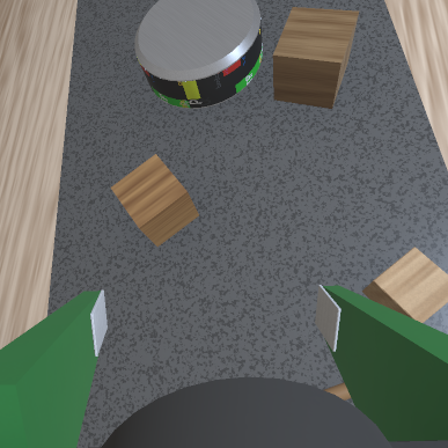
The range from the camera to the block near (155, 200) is 19.6 cm.
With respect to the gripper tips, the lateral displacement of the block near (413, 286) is 9.0 cm to the right.
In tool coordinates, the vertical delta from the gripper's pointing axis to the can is 11.4 cm up.
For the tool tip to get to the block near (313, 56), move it 6.1 cm to the right, 10.3 cm up and 9.2 cm forward.
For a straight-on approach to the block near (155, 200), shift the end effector 2.6 cm to the left and 2.7 cm up.
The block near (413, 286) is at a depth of 15.7 cm.
